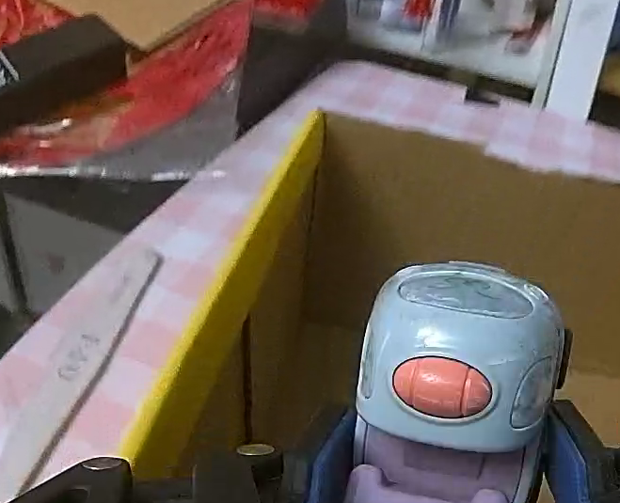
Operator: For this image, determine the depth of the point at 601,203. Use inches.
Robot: Approx. 11.7 in
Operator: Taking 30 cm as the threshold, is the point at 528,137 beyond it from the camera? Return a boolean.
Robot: True
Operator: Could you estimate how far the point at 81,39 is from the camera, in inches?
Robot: Approx. 19.7 in
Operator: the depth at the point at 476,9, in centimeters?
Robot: Approx. 71.2 cm
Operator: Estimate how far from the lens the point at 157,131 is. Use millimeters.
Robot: Approx. 473 mm
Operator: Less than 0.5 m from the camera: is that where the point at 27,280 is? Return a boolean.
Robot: False
